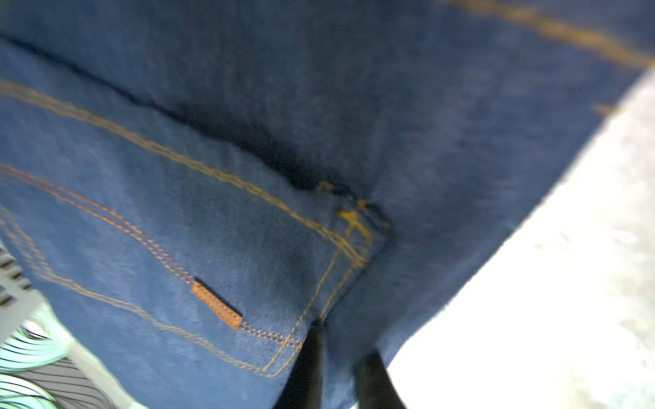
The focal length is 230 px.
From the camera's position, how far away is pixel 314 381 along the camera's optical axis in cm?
7.0

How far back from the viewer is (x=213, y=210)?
0.085m

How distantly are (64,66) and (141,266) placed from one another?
0.259ft

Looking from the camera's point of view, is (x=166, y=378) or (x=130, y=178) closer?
(x=130, y=178)

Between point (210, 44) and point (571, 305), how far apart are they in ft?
0.413

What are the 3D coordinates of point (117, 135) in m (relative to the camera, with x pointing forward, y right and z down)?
(0.076, -0.071, -0.021)

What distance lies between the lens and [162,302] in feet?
0.395

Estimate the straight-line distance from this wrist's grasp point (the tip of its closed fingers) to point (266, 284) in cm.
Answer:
3.4

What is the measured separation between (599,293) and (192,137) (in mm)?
128

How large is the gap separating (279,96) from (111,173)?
7.2 cm

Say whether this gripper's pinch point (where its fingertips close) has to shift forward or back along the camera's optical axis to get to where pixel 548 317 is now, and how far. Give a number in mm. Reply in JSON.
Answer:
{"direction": "back", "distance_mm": 22}

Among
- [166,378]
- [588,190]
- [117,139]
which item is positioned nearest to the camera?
[588,190]

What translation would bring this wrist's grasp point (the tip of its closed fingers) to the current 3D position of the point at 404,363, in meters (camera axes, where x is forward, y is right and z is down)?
(0.010, 0.033, 0.018)

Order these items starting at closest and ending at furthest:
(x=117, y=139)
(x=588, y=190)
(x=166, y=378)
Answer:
(x=588, y=190) < (x=117, y=139) < (x=166, y=378)

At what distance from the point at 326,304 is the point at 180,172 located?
7.0 cm

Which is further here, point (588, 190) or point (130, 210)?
point (130, 210)

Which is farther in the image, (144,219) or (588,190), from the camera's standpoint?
(144,219)

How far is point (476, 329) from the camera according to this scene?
0.084 meters

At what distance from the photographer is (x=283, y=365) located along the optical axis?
0.116 m

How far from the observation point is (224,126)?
70mm

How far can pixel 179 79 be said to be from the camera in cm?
6.6

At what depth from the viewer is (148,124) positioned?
0.236ft

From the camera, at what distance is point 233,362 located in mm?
129

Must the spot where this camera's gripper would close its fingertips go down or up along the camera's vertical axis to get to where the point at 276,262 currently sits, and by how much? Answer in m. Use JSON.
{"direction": "up", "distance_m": 0.028}

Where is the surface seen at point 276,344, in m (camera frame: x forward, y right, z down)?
(0.111, -0.027, 0.064)

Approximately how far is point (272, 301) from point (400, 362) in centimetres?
6.4

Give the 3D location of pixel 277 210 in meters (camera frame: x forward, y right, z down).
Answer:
(0.082, -0.019, 0.003)
